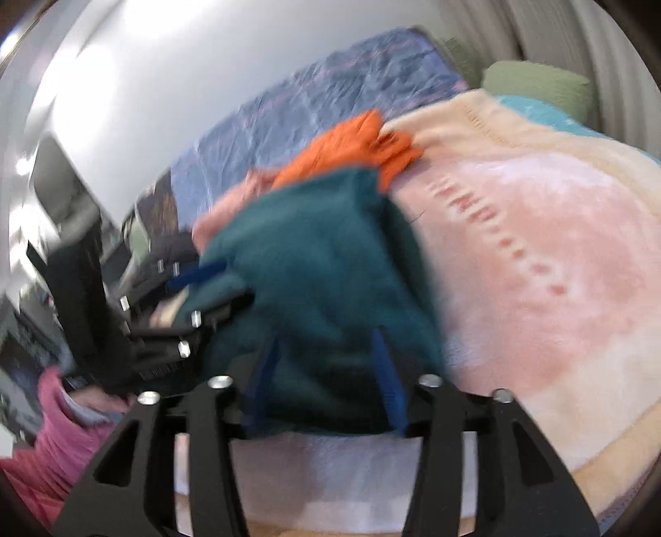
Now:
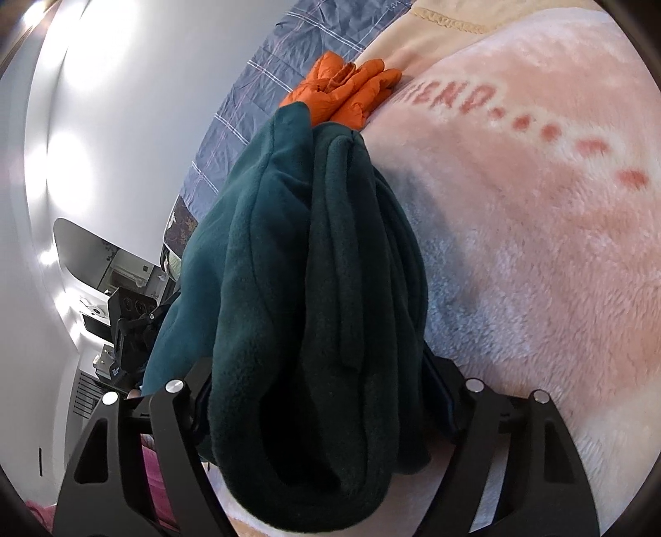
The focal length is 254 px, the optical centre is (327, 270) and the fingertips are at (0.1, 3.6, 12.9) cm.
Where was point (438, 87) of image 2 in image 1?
[458, 191]
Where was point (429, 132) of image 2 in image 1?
[443, 223]
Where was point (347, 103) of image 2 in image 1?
[383, 167]
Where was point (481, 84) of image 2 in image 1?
[490, 204]
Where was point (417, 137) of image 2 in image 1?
[433, 222]
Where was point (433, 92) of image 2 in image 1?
[454, 193]
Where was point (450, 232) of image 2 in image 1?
[444, 291]
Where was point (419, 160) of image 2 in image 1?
[431, 239]
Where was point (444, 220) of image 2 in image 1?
[442, 283]
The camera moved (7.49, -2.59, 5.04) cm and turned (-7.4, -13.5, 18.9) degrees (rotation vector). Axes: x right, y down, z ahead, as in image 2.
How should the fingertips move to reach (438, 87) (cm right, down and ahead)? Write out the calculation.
Match in image 1: (458, 191)
Lens distortion: too large to triangulate
Depth ≈ 15.6 cm
Right of the camera ≈ 9.2 cm
Down from the camera ≈ -15.3 cm
Offset = (right, down, depth) - fingertips = (9.2, -15.3, 15.6) - (0.1, 3.6, 12.9) = (9.1, -18.9, 2.7) cm
Would the fingertips close on that exact spot? no
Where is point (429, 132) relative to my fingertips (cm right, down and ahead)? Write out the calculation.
Match in image 1: (443, 223)
Lens distortion: large, but it has little effect on this depth
Corrected for the turn = (443, 223) rotated by (7.4, 13.5, -18.9) degrees = (499, 125)
Parallax in x = 499 - 429 = 70 px
Pixels from centre = 499 - 327 = 172 px
Depth = (focal length · move right - pixels from centre · move ahead) / parallax = (254 · 7.49 - 172 · 5.04) / 70 = (1902.46 - 866.88) / 70 = 1035.58 / 70 = 14.8 cm
Right of the camera ≈ 7.0 cm
Down from the camera ≈ -9.7 cm
Offset = (right, down, depth) - fingertips = (7.0, -9.7, 14.8) - (0.1, 3.6, 12.9) = (6.9, -13.3, 1.9) cm
Would the fingertips close on that exact spot? no
